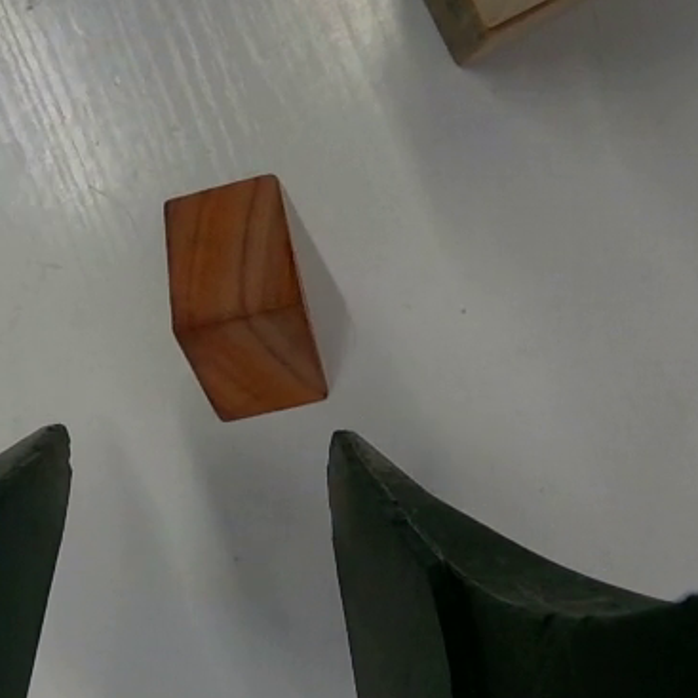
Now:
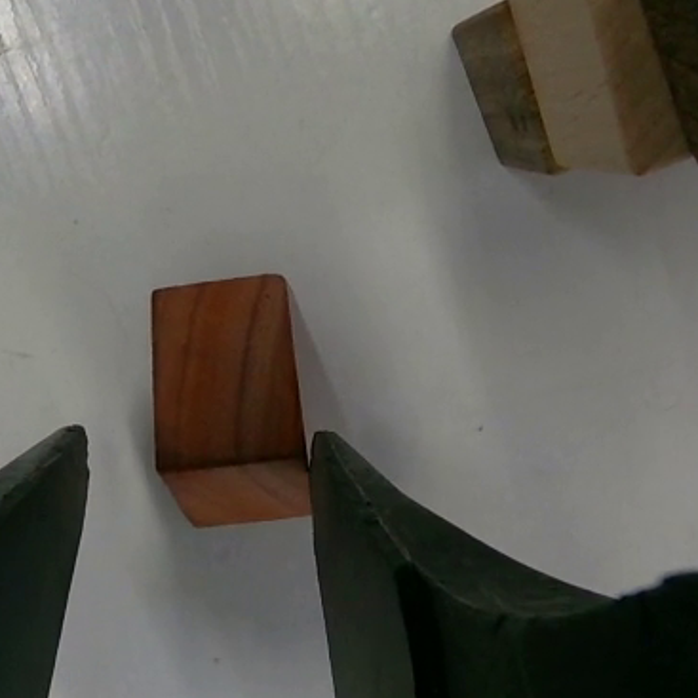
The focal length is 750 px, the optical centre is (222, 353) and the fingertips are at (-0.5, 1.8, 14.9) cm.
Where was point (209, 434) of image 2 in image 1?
[217, 297]
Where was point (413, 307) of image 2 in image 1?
[393, 199]
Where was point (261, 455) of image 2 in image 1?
[263, 308]
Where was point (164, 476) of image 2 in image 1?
[182, 341]
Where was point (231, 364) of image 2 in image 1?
[233, 244]
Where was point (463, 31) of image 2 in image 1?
out of view
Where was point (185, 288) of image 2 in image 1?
[192, 196]
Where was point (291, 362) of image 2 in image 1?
[286, 236]
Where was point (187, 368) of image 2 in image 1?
[196, 253]
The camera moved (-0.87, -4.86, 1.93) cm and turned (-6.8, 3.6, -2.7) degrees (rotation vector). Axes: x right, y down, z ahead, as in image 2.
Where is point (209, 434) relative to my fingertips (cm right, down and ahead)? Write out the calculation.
Match in image 1: (217, 297)
Lens distortion: small
Without the rotation = (217, 297) rotated by (6.8, -3.6, 2.7) degrees = (174, 205)
Disparity in y = 205 - 434 = -229 px
Pixels from centre = 205 - 353 = -148 px
Depth = (focal length * move down - pixels from centre * move ahead) / disparity = (750 * (-4.86) - (-148) * 1.93) / (-229) = (-3645 - (-285.64)) / (-229) = -3359.36 / (-229) = 14.7 cm
Right of the camera = (x - centre x) * depth / focal length = (209 - 222) * 14.7 / 750 = -0.3 cm
Down from the camera = (y - centre y) * depth / focal length = (434 - 353) * 14.7 / 750 = 1.6 cm
Offset = (right, down, depth) - fingertips = (-0.3, 1.6, 14.7) - (-0.5, 1.8, 14.9) = (0.2, -0.2, -0.2) cm
Between the fingers? yes
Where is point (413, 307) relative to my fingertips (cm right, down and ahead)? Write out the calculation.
Match in image 1: (393, 199)
Lens distortion: small
Without the rotation = (393, 199) rotated by (6.8, -3.6, 2.7) degrees = (358, 113)
Disparity in y = 113 - 307 = -194 px
Pixels from centre = 113 - 353 = -240 px
Depth = (focal length * move down - pixels from centre * move ahead) / disparity = (750 * (-4.86) - (-240) * 1.93) / (-194) = (-3645 - (-463.2)) / (-194) = -3181.8 / (-194) = 16.4 cm
Right of the camera = (x - centre x) * depth / focal length = (413 - 222) * 16.4 / 750 = 4.2 cm
Down from the camera = (y - centre y) * depth / focal length = (307 - 353) * 16.4 / 750 = -1.0 cm
Offset = (right, down, depth) - fingertips = (4.2, -1.0, 16.4) - (-0.5, 1.8, 14.9) = (4.7, -2.8, 1.5) cm
Between the fingers? no
